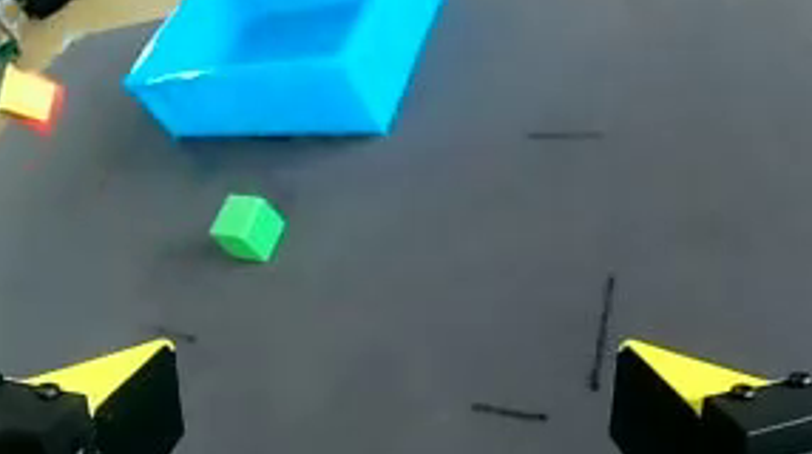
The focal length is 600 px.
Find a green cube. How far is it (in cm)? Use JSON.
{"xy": [248, 231], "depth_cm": 35.7}
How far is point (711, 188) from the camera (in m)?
0.285
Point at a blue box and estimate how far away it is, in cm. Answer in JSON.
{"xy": [291, 38], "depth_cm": 53.1}
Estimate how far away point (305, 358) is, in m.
0.313
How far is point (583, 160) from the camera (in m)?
0.329
